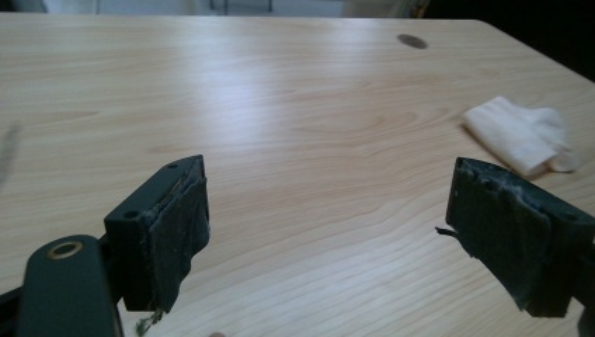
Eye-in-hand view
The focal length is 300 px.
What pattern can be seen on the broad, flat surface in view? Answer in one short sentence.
It has a light wood-grain pattern.
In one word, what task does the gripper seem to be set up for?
Grasping
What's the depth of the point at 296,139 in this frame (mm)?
Around 259mm.
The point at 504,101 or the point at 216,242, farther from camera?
The point at 504,101.
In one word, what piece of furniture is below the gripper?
Table
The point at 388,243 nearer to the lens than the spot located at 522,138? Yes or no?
Yes.
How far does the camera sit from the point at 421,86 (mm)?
Around 372mm.
